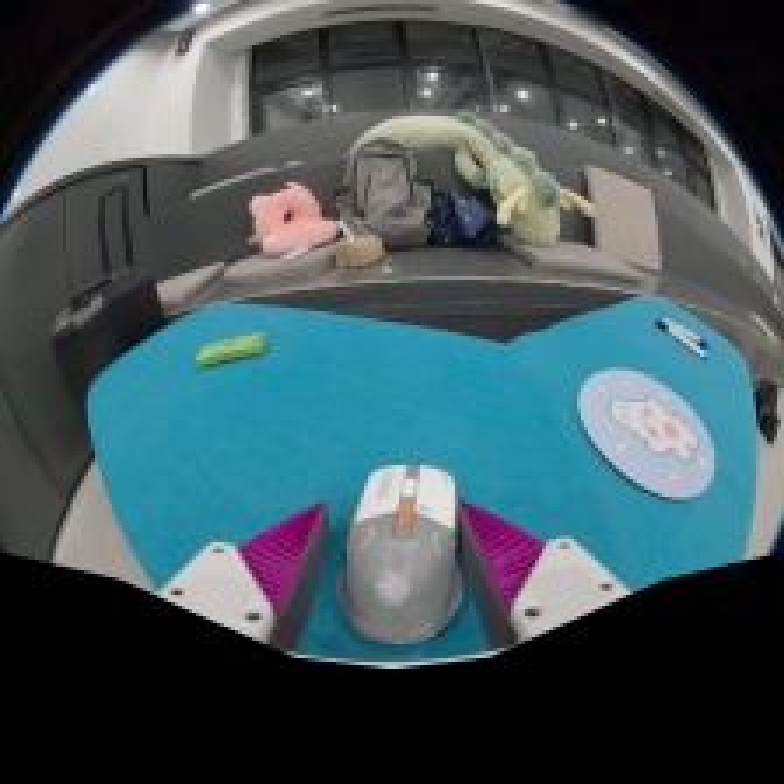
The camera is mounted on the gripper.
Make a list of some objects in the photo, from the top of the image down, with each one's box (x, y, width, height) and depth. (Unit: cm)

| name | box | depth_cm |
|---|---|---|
| green dragon plush toy | [350, 112, 245, 133] | 82.3 |
| gray backpack | [336, 140, 98, 108] | 89.5 |
| pink neck pillow | [248, 182, 92, 74] | 101.2 |
| dark blue bag | [427, 192, 70, 53] | 94.8 |
| gray seat cushion | [497, 234, 147, 50] | 79.8 |
| beige pouch | [336, 234, 49, 36] | 80.5 |
| gray seat cushion | [224, 245, 112, 39] | 83.7 |
| gray seat cushion | [158, 262, 66, 50] | 81.7 |
| green box | [196, 332, 70, 36] | 39.5 |

